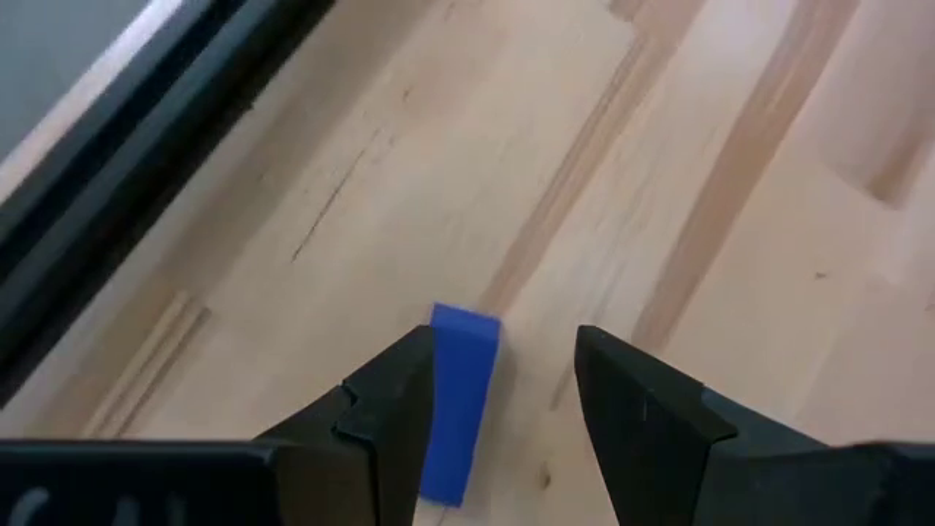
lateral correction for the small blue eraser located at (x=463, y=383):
Left
